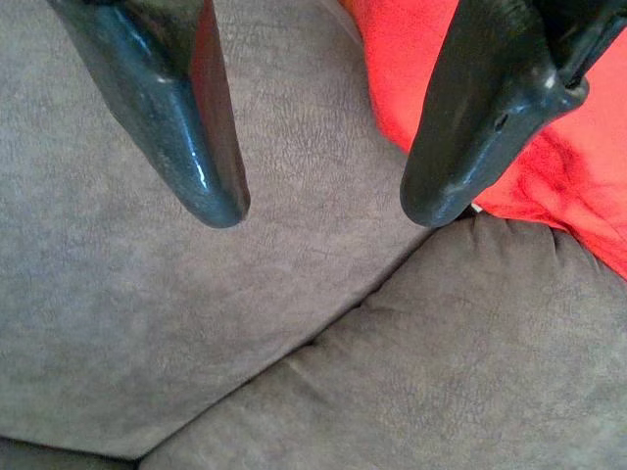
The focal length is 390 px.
The depth of the spot at 552,364 is 28.1 cm.
The depth of the spot at 12,128 exceeds that of the spot at 230,199 by 14.3 cm.
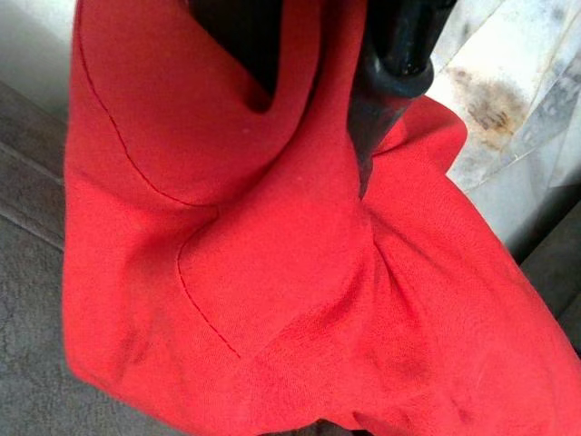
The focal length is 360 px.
The depth of the spot at 283,264 is 6.7 cm.
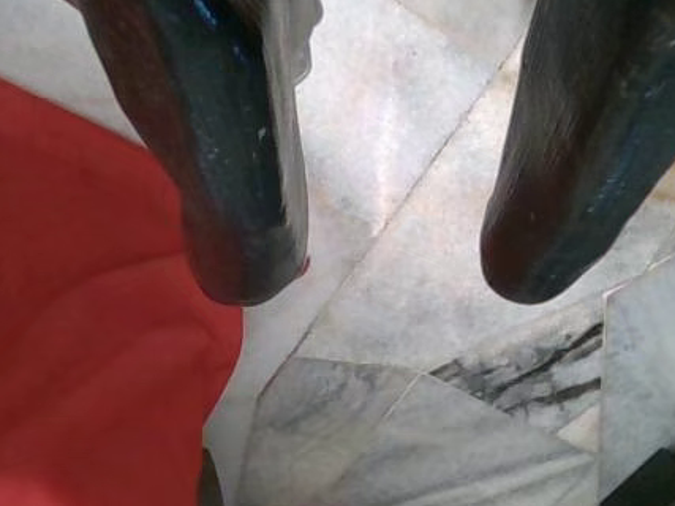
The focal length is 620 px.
The depth of the spot at 399,15 is 55.8 cm.
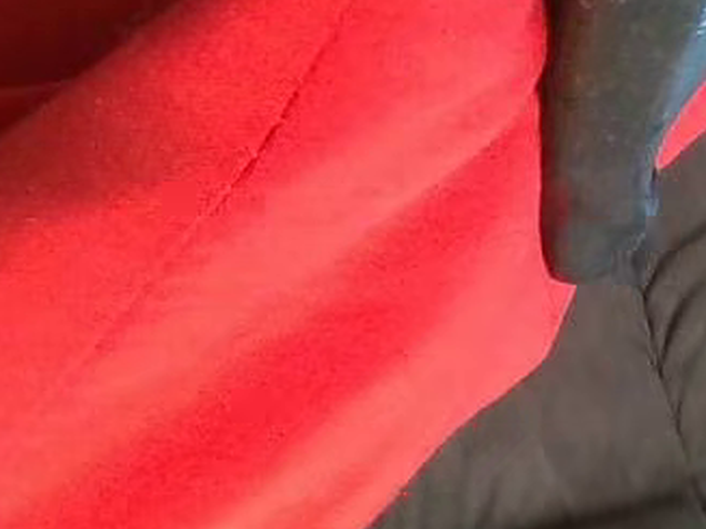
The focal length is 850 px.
The depth of the spot at 683,52 is 5.8 cm.
